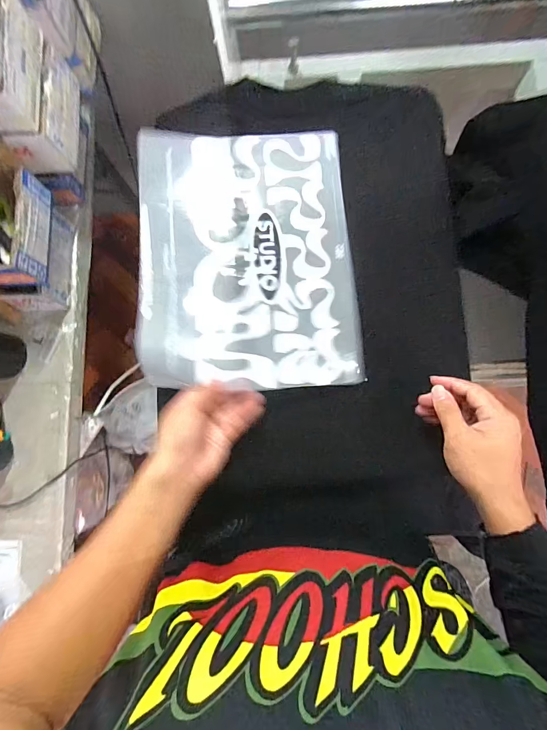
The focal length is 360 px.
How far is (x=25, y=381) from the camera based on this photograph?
0.621 meters

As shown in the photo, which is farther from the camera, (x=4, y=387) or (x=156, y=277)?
(x=4, y=387)

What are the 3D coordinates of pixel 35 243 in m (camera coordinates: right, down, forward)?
(-0.350, -0.180, 0.520)

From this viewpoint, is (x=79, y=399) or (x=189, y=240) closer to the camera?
(x=189, y=240)

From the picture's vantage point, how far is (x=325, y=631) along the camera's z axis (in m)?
0.231

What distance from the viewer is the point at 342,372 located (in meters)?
0.449

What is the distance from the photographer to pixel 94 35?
0.656 m

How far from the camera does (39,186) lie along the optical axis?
53.4 cm

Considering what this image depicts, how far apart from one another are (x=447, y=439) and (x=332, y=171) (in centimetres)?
37.4

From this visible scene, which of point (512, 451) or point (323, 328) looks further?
point (323, 328)

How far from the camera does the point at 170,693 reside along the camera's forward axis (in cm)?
18.4

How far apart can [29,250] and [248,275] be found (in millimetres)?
320

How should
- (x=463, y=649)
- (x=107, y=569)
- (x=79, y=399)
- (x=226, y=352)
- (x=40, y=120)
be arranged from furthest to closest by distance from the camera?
1. (x=79, y=399)
2. (x=40, y=120)
3. (x=226, y=352)
4. (x=107, y=569)
5. (x=463, y=649)

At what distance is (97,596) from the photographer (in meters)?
0.316

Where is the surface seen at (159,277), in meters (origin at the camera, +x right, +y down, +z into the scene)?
(-0.151, -0.117, 0.469)

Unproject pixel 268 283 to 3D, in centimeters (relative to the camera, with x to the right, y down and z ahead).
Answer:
(-0.7, -10.8, 46.7)

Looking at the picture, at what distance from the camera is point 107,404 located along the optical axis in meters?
0.715

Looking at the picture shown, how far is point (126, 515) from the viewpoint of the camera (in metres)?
0.344

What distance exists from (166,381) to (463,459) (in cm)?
33.2

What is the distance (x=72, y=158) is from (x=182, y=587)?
24.08 inches

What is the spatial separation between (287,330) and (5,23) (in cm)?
50.9

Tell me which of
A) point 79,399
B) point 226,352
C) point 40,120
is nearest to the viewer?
point 226,352

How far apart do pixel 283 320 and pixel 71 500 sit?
484 mm
